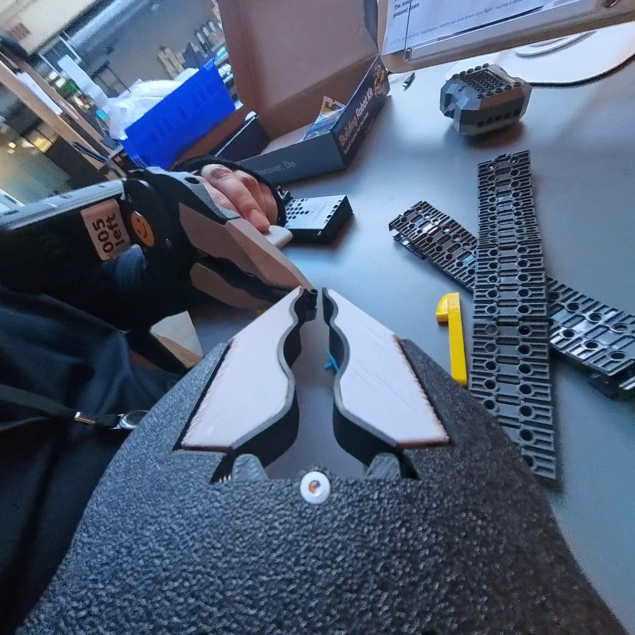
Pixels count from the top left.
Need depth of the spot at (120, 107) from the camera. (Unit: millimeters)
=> Approximately 642 mm.
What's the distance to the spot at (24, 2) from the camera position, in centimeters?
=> I'd say 389.6 cm.
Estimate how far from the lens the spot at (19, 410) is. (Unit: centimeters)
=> Close to 21.7 cm.
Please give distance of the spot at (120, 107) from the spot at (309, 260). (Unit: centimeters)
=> Straight line: 71.6 cm.
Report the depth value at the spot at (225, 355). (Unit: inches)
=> Roughly 3.5 in from the viewpoint.
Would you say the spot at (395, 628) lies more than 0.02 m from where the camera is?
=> yes
